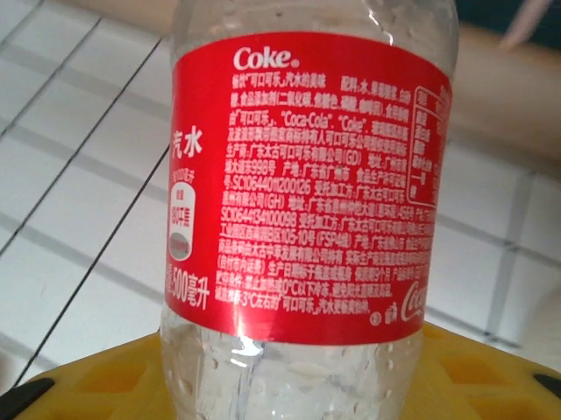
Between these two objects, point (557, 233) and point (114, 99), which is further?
point (114, 99)

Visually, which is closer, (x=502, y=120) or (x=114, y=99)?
(x=502, y=120)

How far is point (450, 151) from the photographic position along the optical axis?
0.407 meters

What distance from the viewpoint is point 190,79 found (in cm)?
6.1

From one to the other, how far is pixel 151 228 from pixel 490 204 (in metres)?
0.376

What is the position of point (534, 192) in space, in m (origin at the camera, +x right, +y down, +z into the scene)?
(0.287, -0.023, 0.387)

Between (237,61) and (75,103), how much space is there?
1.559 ft

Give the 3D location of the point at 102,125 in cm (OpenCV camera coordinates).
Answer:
(-22.1, -10.9, 42.6)

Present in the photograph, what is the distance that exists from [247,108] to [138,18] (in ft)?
1.797

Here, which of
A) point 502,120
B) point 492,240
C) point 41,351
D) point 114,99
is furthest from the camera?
point 114,99

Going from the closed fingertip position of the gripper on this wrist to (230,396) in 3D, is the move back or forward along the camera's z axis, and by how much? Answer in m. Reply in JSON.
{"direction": "back", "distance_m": 0.039}

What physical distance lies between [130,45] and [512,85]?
0.474m

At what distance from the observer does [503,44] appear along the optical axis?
327mm

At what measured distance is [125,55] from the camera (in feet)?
1.527

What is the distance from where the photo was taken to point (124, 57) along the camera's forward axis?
1.525ft

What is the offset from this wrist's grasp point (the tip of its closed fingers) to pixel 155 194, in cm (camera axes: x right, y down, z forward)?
(-14.3, -5.6, 29.9)

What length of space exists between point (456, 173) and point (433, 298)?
14.9 cm

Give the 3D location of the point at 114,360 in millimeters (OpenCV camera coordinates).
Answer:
(-34, 30, 71)

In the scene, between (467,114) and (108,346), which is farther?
(467,114)

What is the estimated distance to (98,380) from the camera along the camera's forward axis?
0.223 ft

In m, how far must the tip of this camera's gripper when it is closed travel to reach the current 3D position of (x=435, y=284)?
0.306

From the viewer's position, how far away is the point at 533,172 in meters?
0.396

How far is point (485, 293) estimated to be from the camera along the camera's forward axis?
1.145 ft

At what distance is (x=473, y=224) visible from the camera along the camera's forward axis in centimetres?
37.5

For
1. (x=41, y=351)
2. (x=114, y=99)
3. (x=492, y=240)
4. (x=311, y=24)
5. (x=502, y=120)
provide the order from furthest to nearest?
1. (x=114, y=99)
2. (x=502, y=120)
3. (x=492, y=240)
4. (x=41, y=351)
5. (x=311, y=24)

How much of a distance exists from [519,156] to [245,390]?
1.533ft

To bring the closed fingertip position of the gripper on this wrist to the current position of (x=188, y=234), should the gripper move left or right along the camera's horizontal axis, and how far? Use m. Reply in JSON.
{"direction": "left", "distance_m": 0.018}
